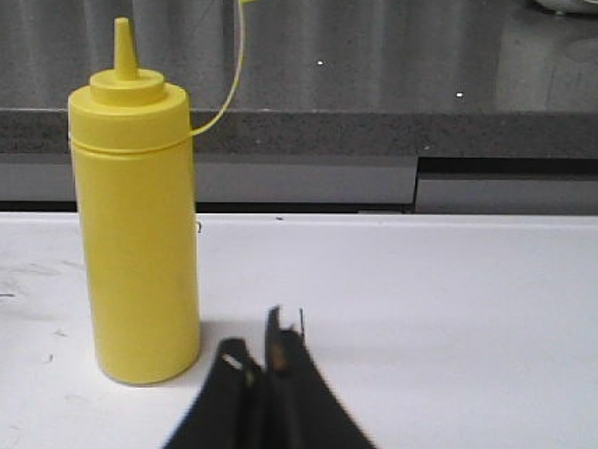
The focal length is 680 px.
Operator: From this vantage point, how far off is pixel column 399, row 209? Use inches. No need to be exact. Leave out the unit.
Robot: 24
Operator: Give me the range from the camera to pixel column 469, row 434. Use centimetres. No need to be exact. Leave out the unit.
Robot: 37
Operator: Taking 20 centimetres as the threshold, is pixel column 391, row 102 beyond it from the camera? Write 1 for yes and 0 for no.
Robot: 1
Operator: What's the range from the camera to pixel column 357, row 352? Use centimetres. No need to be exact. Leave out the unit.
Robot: 43
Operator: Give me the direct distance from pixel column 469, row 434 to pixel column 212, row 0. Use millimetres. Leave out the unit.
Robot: 853
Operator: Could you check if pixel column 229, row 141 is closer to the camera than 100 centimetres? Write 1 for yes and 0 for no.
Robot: 1
